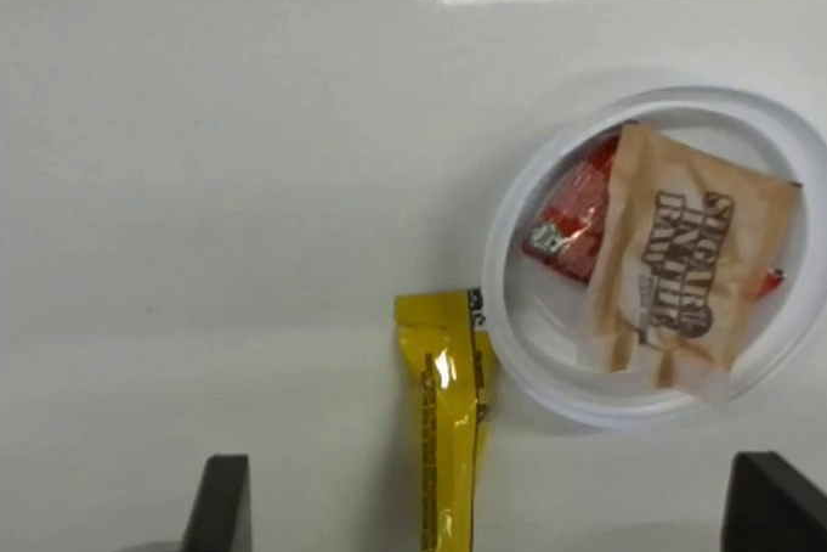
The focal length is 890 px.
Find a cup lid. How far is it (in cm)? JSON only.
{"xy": [545, 321], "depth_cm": 25.0}
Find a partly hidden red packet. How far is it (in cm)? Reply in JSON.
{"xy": [575, 213], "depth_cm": 22.0}
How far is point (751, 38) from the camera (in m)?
0.22
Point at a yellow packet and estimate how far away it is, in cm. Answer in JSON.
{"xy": [442, 449], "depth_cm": 25.6}
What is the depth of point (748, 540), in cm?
15.2
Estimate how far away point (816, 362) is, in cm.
26.0
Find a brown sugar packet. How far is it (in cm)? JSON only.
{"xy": [691, 254], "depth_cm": 21.4}
